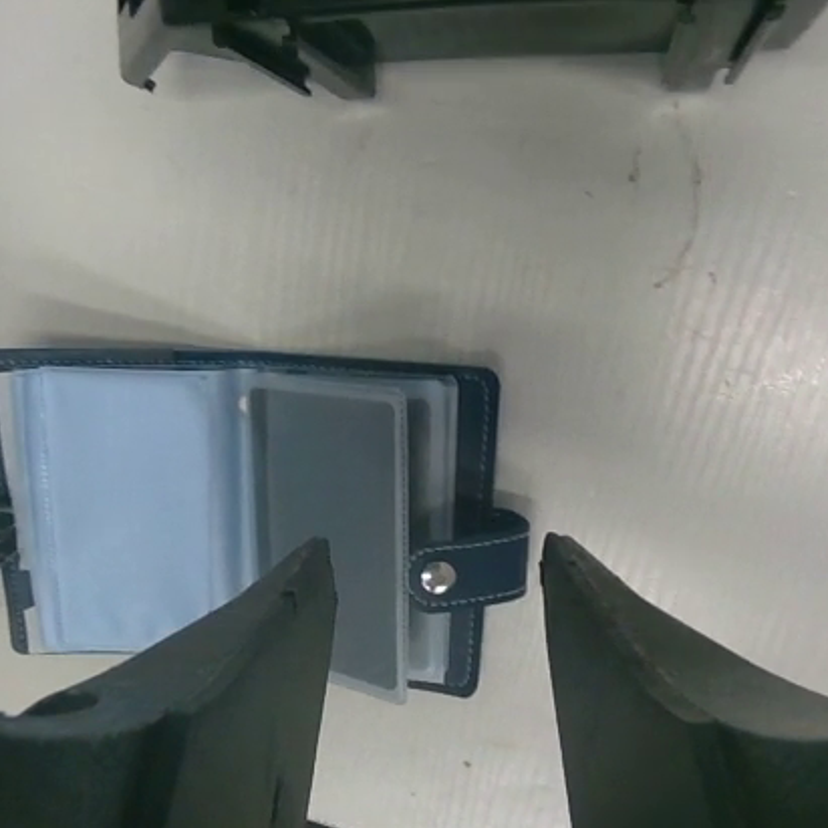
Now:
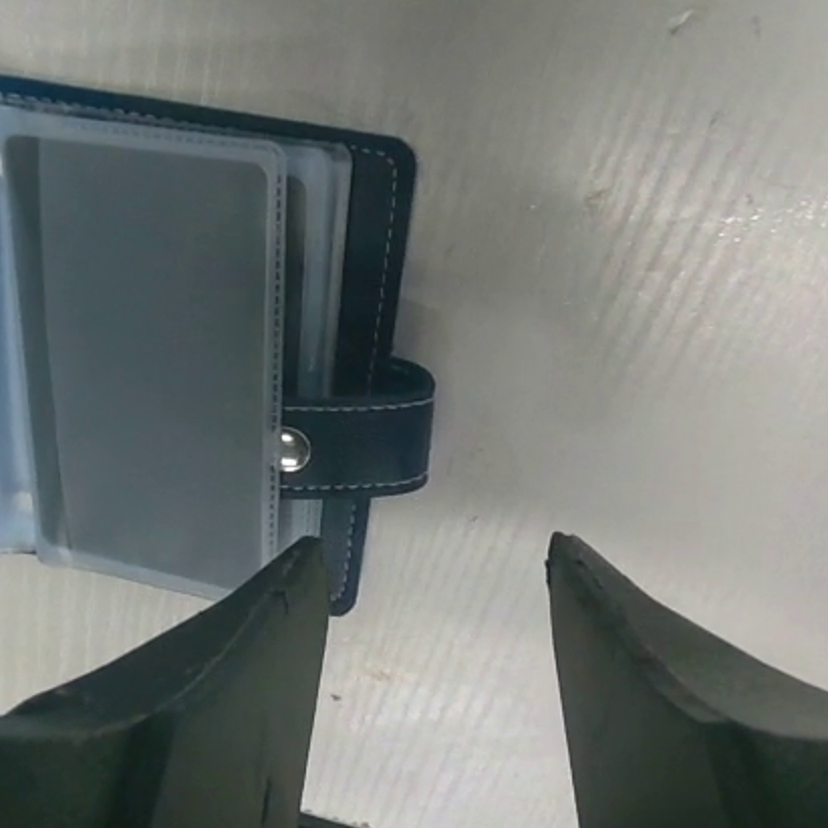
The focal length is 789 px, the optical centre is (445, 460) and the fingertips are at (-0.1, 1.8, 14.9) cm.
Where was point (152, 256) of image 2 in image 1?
[333, 455]
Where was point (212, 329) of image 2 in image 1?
[370, 499]
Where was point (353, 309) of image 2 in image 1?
[464, 480]
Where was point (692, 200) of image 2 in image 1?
[687, 387]
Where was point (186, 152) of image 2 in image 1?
[354, 389]
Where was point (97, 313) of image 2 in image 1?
[299, 493]
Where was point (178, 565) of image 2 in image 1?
[346, 664]
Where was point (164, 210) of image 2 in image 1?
[341, 426]
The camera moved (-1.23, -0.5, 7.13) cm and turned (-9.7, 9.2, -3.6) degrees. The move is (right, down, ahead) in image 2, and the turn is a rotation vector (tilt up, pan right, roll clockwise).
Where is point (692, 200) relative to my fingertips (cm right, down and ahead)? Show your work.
In image 1: (687, 387)
Lens distortion: small
Corrected for the turn = (687, 387) rotated by (9.7, -9.2, 3.6) degrees = (567, 265)
Shift in x = 567 - 692 = -125 px
Pixels from centre = 567 - 445 = 122 px
Depth = (focal length * move right - pixels from centre * move ahead) / shift = (789 * (-1.23) - 122 * 7.13) / (-125) = (-970.47 - 869.86) / (-125) = -1840.33 / (-125) = 14.7 cm
Right of the camera = (x - centre x) * depth / focal length = (692 - 445) * 14.7 / 789 = 4.6 cm
Down from the camera = (y - centre y) * depth / focal length = (200 - 460) * 14.7 / 789 = -4.8 cm
From the fingertips = (right, down, depth) - fingertips = (4.6, -4.8, 14.7) - (-0.1, 1.8, 14.9) = (4.7, -6.6, -0.2) cm
Between the fingers? no
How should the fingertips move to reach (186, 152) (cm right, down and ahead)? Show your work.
In image 1: (354, 389)
Lens distortion: small
Corrected for the turn = (354, 389) rotated by (9.7, -9.2, 3.6) degrees = (226, 236)
Shift in y = 236 - 152 = 84 px
Pixels from centre = 236 - 460 = -224 px
Depth = (focal length * move down - pixels from centre * move ahead) / shift = (789 * (-0.5) - (-224) * 7.13) / 84 = (-394.5 - (-1597.12)) / 84 = 1202.62 / 84 = 14.3 cm
Right of the camera = (x - centre x) * depth / focal length = (186 - 445) * 14.3 / 789 = -4.7 cm
Down from the camera = (y - centre y) * depth / focal length = (152 - 460) * 14.3 / 789 = -5.6 cm
From the fingertips = (right, down, depth) - fingertips = (-4.7, -5.6, 14.3) - (-0.1, 1.8, 14.9) = (-4.6, -7.4, -0.6) cm
Between the fingers? no
